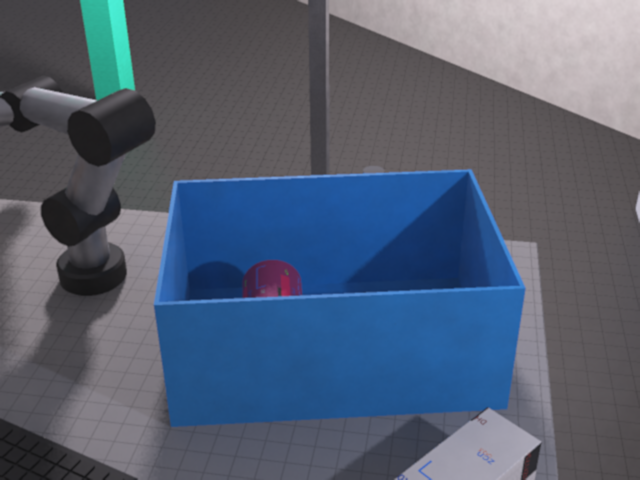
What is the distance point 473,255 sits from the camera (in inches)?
42.52

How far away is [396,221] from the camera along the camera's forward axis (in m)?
1.121

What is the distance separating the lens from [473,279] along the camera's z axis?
1.086 meters

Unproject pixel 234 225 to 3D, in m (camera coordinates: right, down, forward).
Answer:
(-0.112, -0.019, 1.108)

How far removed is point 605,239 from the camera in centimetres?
281.9

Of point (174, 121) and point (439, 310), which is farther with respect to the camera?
point (174, 121)

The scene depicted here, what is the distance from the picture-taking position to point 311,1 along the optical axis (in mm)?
2570

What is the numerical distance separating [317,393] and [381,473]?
4.36 inches

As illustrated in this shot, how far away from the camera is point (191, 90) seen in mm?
3911

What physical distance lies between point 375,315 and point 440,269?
31.0 cm

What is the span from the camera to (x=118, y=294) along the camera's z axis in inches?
45.53

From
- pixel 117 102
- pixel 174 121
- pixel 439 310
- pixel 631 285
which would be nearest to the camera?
pixel 439 310

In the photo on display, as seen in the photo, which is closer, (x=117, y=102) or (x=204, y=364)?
(x=204, y=364)

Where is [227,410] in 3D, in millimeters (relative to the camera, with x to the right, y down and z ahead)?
(-102, 188, 938)

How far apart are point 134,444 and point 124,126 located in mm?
361

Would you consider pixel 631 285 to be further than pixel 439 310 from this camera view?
Yes

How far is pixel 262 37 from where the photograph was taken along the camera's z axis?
450.9cm

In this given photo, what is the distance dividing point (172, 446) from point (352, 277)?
0.362m

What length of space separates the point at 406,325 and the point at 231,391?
0.670 ft

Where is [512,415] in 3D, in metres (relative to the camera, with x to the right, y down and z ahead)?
(0.217, 0.198, 0.957)

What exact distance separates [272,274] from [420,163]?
92.05 inches

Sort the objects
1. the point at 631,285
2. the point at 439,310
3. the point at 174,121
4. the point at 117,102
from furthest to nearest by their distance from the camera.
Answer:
1. the point at 174,121
2. the point at 631,285
3. the point at 117,102
4. the point at 439,310

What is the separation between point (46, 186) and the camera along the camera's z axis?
3.155 metres
